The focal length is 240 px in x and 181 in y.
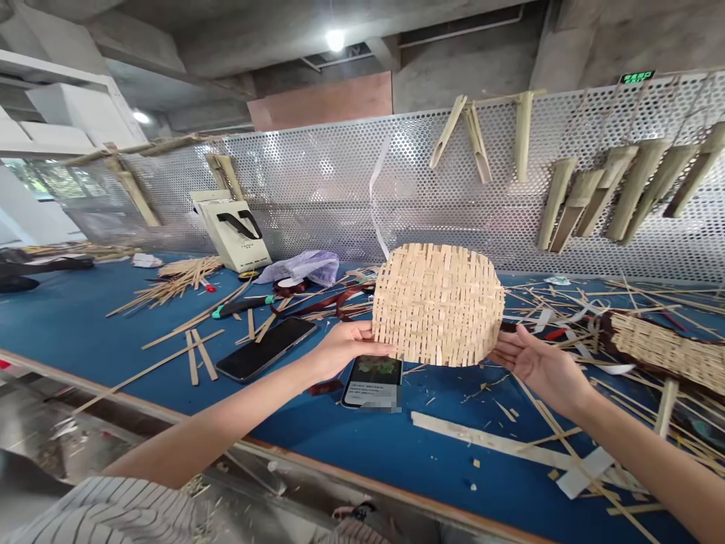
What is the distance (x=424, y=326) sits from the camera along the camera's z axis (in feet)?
1.03

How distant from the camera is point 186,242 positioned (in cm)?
126.8

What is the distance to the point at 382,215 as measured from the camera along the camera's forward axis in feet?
2.21

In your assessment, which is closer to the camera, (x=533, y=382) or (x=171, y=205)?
(x=533, y=382)

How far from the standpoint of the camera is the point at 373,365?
1.182ft

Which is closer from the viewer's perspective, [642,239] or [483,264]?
[483,264]

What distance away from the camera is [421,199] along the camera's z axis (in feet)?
2.03

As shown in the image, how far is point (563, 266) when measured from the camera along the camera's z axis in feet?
1.96

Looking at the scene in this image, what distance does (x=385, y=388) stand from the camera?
0.32 metres

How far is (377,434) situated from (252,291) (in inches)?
21.69

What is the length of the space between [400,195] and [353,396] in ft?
1.94

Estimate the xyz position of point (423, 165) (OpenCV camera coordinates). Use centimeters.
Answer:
(15.3, -35.1, 57.8)

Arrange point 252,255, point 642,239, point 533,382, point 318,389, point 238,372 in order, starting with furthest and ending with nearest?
point 252,255 → point 642,239 → point 238,372 → point 318,389 → point 533,382

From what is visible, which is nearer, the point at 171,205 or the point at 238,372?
the point at 238,372

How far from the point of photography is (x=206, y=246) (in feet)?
3.95

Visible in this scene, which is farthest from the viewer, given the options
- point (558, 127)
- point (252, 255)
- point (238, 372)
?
point (252, 255)

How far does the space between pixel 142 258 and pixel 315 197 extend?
0.84 meters

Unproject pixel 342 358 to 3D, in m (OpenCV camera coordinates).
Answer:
(-0.023, 0.139, 0.290)

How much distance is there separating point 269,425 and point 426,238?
60.2 cm

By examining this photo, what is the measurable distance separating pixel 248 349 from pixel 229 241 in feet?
1.59

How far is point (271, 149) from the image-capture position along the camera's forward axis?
2.229 feet

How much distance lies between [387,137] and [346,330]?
1.948 feet

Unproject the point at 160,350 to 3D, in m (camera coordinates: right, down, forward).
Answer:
(-0.376, 0.196, 0.472)
